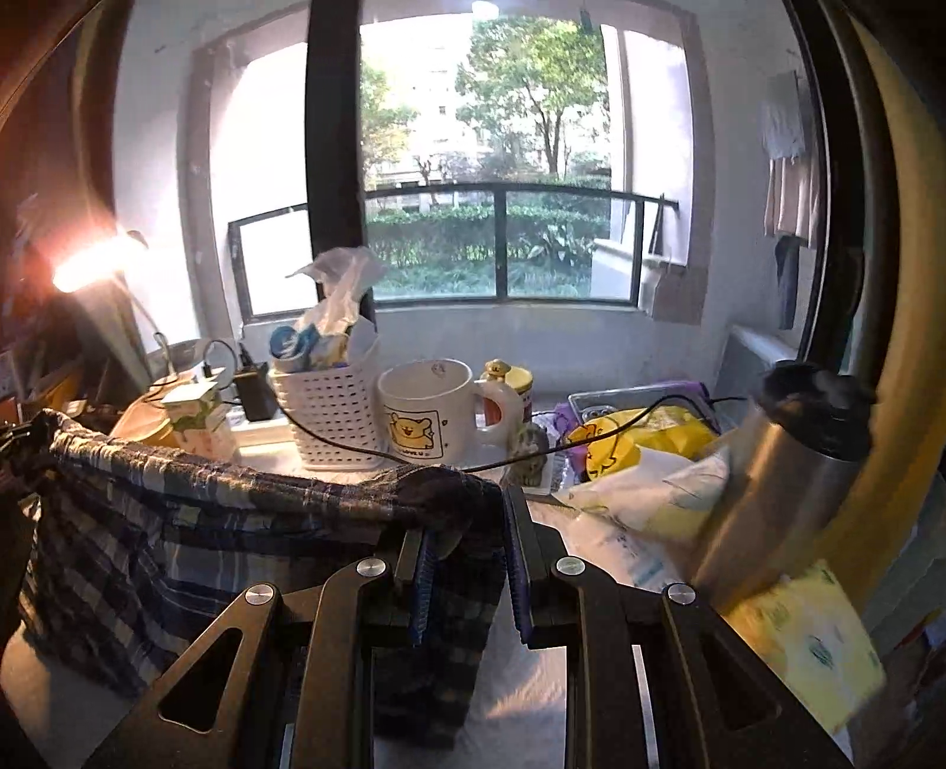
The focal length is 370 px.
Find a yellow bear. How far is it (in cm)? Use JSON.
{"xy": [412, 433], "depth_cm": 34.2}
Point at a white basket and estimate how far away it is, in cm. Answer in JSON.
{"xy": [336, 401], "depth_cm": 32.5}
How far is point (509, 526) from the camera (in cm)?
9.6
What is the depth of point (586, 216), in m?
1.780
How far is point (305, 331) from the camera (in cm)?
31.2
